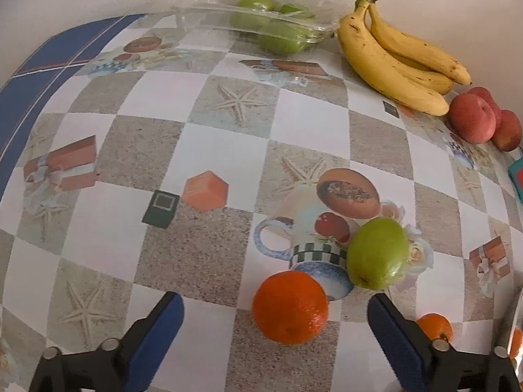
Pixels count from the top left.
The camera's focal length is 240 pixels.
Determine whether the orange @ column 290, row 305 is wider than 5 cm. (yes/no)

no

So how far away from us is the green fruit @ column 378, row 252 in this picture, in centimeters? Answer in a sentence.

The camera is separated from the green fruit @ column 378, row 252 by 12.9 cm.

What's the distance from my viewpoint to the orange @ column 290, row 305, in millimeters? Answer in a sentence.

Along the camera's viewing axis, the orange @ column 290, row 305 is 109 mm out.

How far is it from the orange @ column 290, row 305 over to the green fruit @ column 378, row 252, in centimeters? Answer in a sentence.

The direct distance between the orange @ column 290, row 305 and the green fruit @ column 378, row 252 works out to 6.0 cm.

